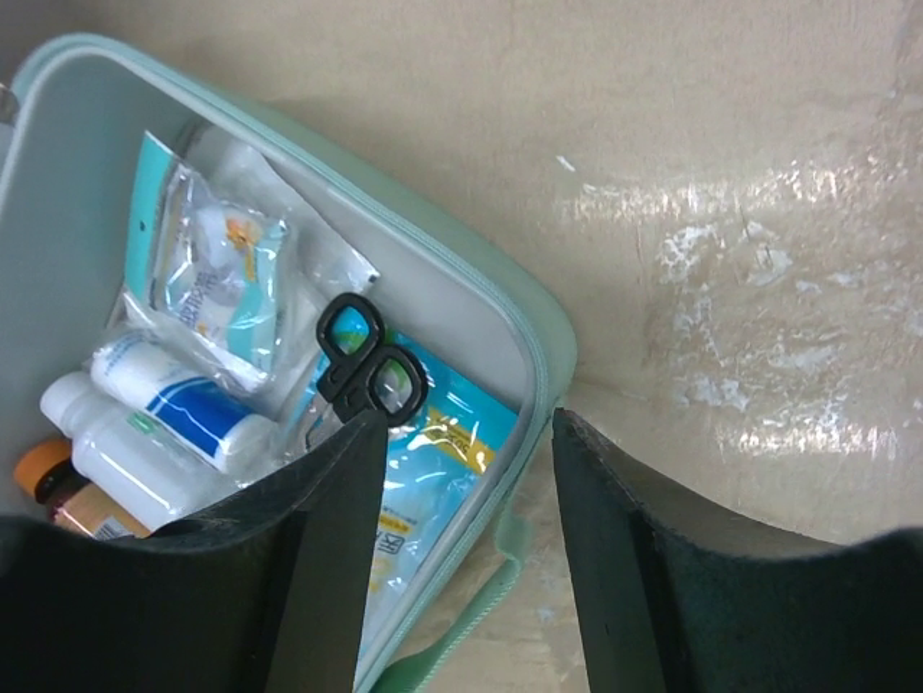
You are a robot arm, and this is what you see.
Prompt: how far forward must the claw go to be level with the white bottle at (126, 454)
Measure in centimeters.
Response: 5.0 centimeters

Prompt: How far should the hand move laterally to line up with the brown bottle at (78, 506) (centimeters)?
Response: 19.6 centimeters left

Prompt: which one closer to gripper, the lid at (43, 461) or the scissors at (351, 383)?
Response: The scissors

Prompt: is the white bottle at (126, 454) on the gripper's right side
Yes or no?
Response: No

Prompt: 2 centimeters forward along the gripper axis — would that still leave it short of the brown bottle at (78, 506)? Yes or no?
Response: Yes

